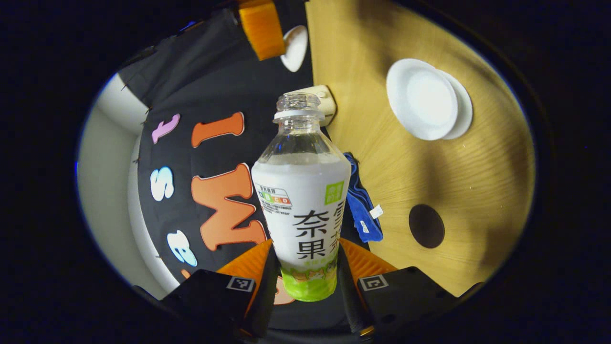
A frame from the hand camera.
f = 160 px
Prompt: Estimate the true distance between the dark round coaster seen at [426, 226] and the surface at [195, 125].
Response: Approximately 30.9 in

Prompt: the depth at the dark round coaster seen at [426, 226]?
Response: Approximately 6.9 in

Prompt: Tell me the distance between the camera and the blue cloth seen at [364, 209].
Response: Approximately 16.5 in

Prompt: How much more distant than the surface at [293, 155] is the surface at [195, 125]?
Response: Approximately 15.9 in

